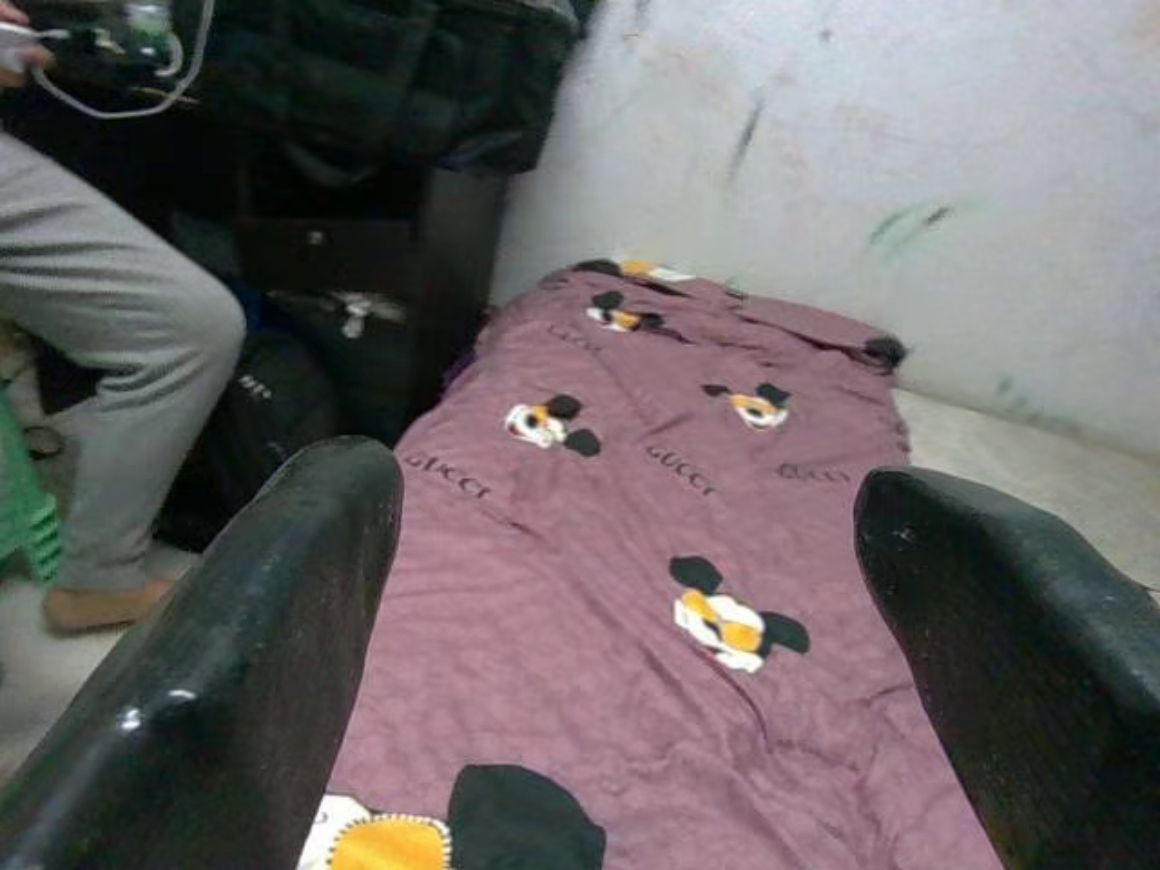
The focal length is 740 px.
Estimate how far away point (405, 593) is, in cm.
61.9
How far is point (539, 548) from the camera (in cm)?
70.3
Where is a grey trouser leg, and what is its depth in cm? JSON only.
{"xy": [91, 281], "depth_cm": 83.6}
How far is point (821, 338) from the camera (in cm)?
126.4
